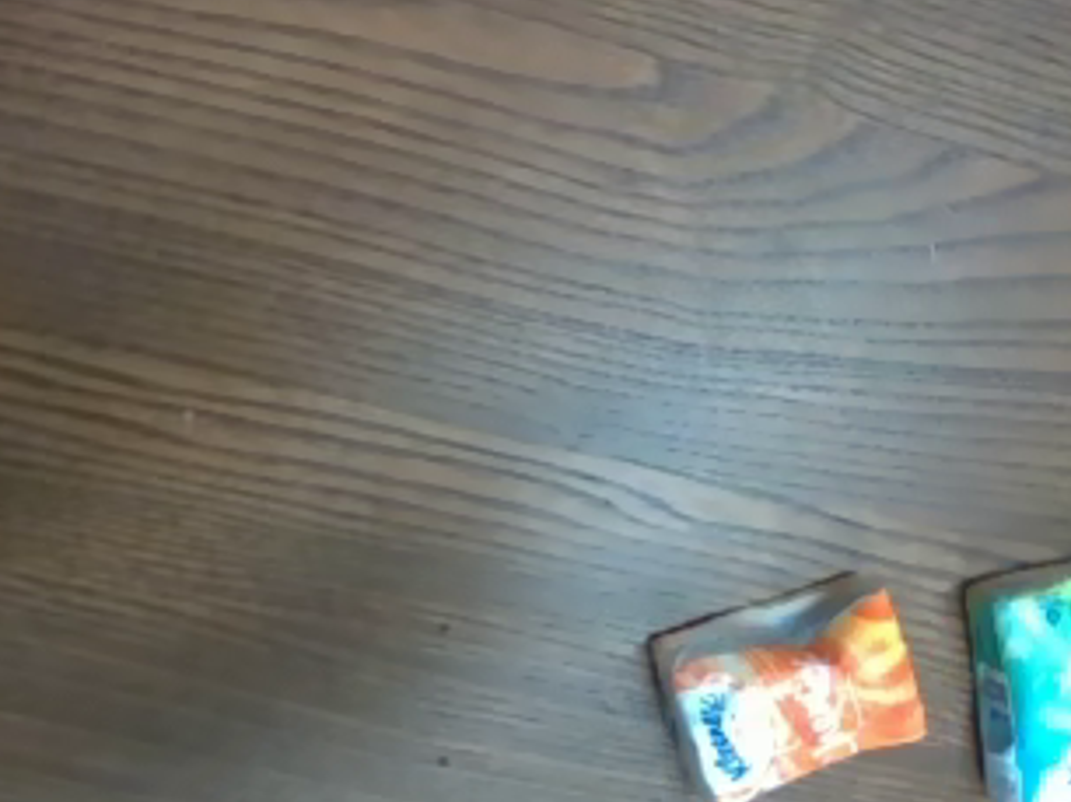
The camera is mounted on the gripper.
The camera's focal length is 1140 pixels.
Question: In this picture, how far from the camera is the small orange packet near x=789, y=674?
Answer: Around 34 cm.

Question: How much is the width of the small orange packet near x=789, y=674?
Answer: About 8 cm across.

